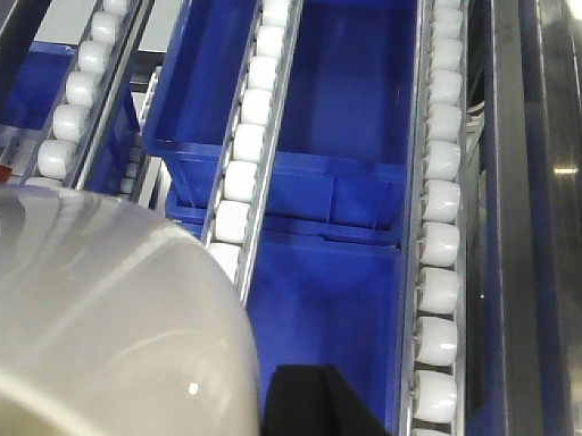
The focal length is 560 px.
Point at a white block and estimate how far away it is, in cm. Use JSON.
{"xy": [240, 176], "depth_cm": 42.4}
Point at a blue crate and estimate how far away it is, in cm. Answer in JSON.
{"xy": [339, 176], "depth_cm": 67.9}
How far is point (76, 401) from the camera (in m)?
0.07
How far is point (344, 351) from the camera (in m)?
0.85
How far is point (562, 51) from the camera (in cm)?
44.0
